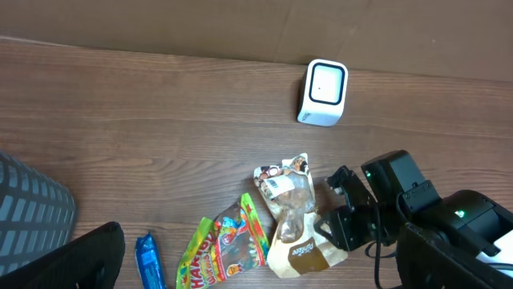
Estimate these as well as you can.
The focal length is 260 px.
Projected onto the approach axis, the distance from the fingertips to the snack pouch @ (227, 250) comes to 24.9 cm.
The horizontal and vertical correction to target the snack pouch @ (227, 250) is 5.3 cm to the left and 28.4 cm down.
